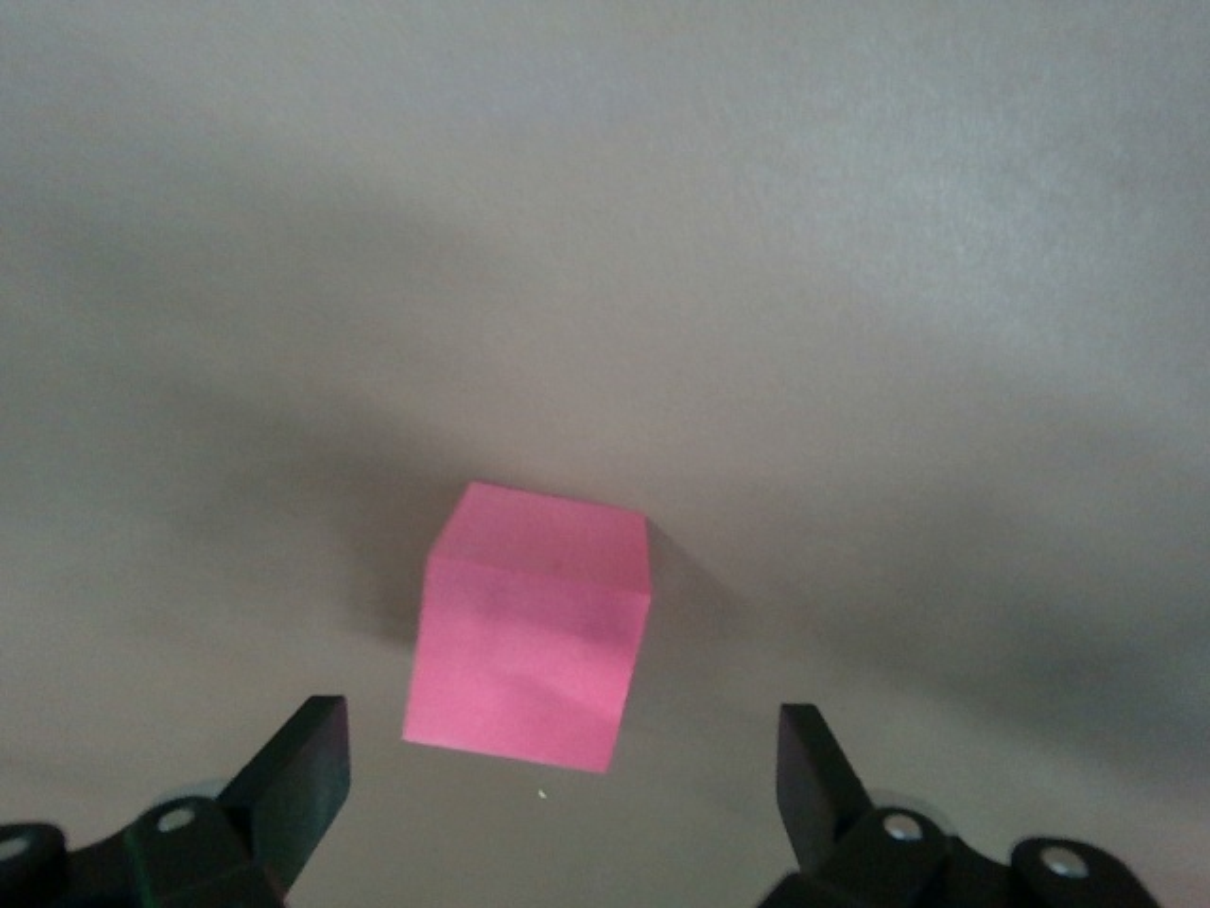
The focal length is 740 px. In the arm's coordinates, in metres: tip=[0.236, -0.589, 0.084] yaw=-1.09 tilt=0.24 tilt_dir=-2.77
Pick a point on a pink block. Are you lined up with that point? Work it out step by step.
Pink block: pixel (532, 628)
Going straight down, the gripper lands at: (574, 662)
Gap right in the image ≈ -0.011 m
Gap up in the image ≈ 0.010 m
Image right, in the arm's axes = (cos(yaw), sin(yaw)) = (cos(-1.09), sin(-1.09)) = (0.462, -0.887)
Image up, in the arm's axes = (-sin(yaw), cos(yaw)) = (0.887, 0.462)
Move = gap right × image right + gap up × image up = -0.011 × (0.462, -0.887) + 0.010 × (0.887, 0.462) = (0.004, 0.014) m
New position = tip + move = (0.236, -0.589) + (0.004, 0.014) = (0.240, -0.575) m
Length of the move = √(0.004² + 0.014²) = 0.015 m
Lined up (within 0.02 m)? 0.015 < 0.02, so yes
